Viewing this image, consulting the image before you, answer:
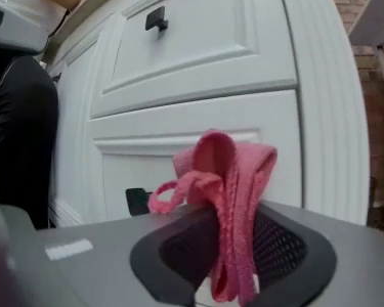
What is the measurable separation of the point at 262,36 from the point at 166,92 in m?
0.108

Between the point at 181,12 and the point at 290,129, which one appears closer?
the point at 290,129

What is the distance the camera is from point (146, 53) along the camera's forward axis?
0.180 meters

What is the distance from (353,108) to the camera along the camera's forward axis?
0.067 metres

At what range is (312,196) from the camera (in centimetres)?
9.0

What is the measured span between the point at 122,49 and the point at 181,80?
148 mm

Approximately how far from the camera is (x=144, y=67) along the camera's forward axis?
0.585ft

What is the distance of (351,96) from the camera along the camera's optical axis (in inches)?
2.62

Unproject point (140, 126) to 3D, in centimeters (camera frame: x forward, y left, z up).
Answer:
(17.1, 5.6, 2.8)

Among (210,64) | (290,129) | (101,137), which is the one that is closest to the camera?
(290,129)

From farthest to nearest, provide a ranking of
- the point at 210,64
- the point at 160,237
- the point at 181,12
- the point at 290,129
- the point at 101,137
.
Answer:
1. the point at 101,137
2. the point at 181,12
3. the point at 210,64
4. the point at 290,129
5. the point at 160,237

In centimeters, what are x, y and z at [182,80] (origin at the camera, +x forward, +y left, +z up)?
(14.3, 1.2, 7.0)

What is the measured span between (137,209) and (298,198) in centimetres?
14.9

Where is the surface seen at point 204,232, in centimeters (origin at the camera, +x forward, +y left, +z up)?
(9.0, -0.5, -4.6)

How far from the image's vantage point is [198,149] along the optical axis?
0.328 feet

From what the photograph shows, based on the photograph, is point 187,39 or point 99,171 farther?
point 99,171

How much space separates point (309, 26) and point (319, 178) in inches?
4.95

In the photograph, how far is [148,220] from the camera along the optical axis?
0.080 meters

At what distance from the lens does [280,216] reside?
0.243ft

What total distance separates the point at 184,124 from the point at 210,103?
3.0cm

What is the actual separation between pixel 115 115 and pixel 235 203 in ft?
0.593

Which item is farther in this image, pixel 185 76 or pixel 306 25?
pixel 185 76

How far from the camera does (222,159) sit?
0.326 ft
